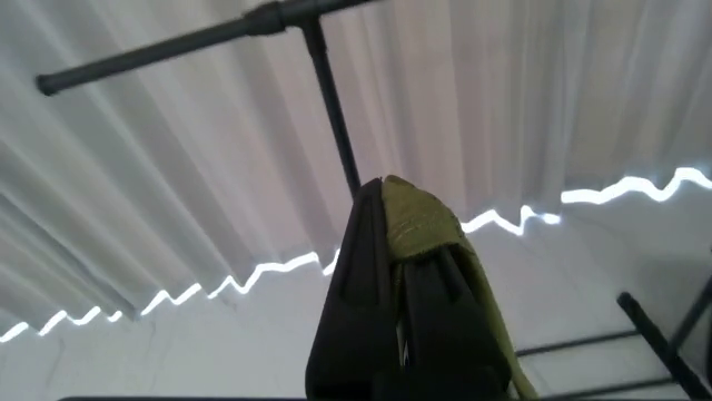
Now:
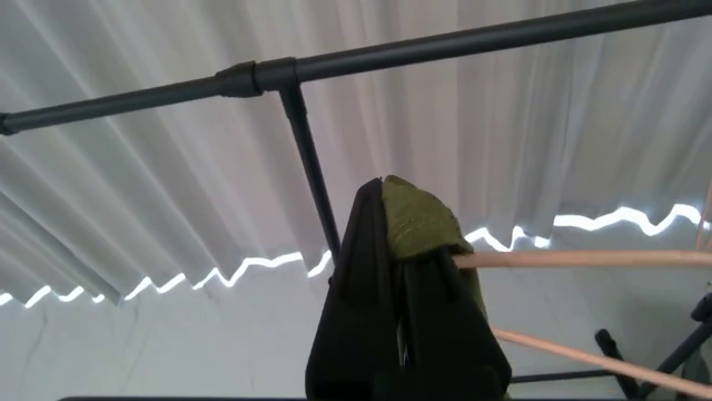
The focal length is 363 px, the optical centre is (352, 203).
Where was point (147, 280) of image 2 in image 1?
[163, 293]
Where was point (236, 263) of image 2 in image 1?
[249, 269]
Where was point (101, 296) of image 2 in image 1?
[118, 313]
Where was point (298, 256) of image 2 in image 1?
[313, 257]
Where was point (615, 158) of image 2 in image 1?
[614, 126]
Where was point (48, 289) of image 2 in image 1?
[63, 313]
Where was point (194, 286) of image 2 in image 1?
[209, 296]
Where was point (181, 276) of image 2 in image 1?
[197, 286]
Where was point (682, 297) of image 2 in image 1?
[697, 255]
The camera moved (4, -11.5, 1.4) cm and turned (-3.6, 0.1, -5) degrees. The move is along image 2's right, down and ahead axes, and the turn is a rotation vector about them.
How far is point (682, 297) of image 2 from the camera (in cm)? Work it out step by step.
In image 1: (697, 255)
Lens distortion: small
Without the rotation = (697, 255) rotated by (3.6, -0.1, 5) degrees = (688, 261)
Shift in y = 261 − 297 = -36 px
Pixels from centre = 261 − 203 = 58 px
Depth = (focal length × move down − pixels from centre × move ahead) ÷ shift = (363 × (-11.5) − 58 × 1.4) ÷ (-36) = (-4174.5 − 81.2) ÷ (-36) = -4255.7 ÷ (-36) = 118.2 cm
